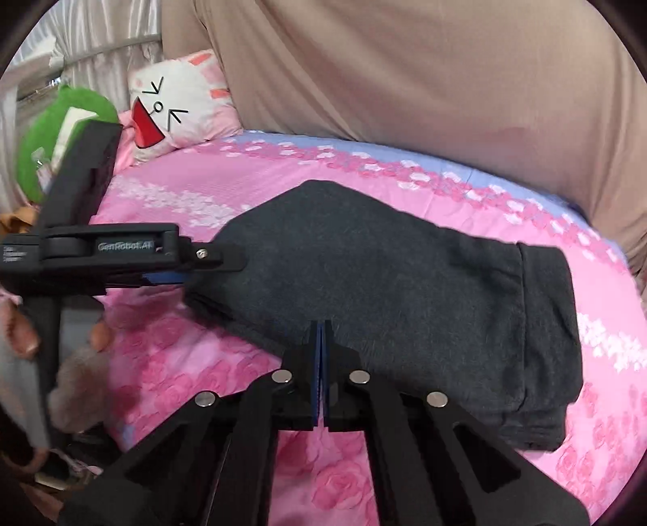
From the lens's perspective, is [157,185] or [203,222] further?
[157,185]

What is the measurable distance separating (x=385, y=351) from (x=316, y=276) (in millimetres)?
66

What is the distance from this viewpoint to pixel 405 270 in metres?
0.16

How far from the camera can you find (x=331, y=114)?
0.54m

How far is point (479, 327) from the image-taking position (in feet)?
0.42

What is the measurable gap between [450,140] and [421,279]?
1.477 ft

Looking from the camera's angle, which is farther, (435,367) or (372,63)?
(372,63)

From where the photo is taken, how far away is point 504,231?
25.0 cm

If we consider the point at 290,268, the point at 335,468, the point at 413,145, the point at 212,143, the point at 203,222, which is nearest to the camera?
the point at 335,468

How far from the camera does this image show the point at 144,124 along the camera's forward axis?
51.1 cm

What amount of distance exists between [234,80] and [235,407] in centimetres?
82.9

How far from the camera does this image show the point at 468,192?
0.33 m

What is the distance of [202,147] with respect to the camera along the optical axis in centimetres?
57.6

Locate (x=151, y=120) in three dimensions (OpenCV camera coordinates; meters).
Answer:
(-0.498, -0.421, 0.512)

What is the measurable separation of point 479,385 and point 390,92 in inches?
20.62

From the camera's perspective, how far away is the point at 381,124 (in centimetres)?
50.1

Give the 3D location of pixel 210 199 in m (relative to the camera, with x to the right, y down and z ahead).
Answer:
(-0.152, -0.089, 0.311)

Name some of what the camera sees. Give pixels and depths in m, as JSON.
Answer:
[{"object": "backdrop", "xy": [425, 81], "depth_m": 0.353}, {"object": "pillow", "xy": [178, 105], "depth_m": 0.531}]
